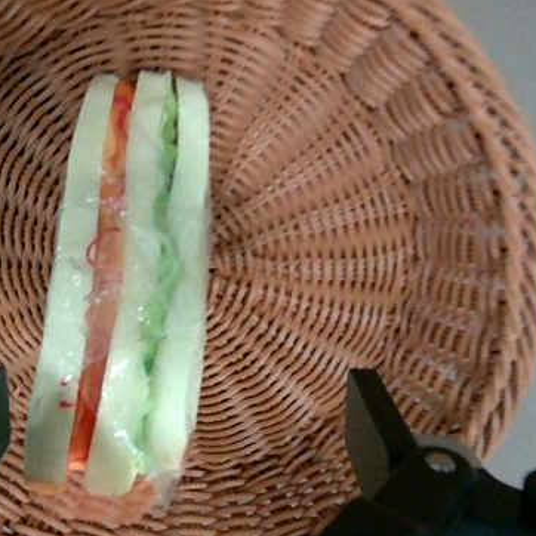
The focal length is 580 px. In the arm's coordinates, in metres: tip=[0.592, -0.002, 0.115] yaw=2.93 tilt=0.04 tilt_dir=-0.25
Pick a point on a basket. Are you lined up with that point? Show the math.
Basket: pixel (379, 221)
Going straight down, the gripper lands at: (185, 362)
Offset right in the image ~ 0.077 m
Offset up in the image ~ 0.024 m
Image right, in the arm's axes = (cos(yaw), sin(yaw)) = (cos(2.93), sin(2.93)) = (-0.978, 0.210)
Image up, in the arm's axes = (-sin(yaw), cos(yaw)) = (-0.210, -0.978)
Move = offset right * image right + offset up * image up = 0.077 * (-0.978, 0.210) + 0.024 * (-0.210, -0.978) = (-0.080, -0.007) m
Target = tip + move = (0.592, -0.002) + (-0.080, -0.007) = (0.512, -0.009) m
Length of the move = sqrt((-0.080)**2 + (-0.007)**2) = 0.080 m
Lined up (within 0.02 m)? 0.080 >= 0.02, so no
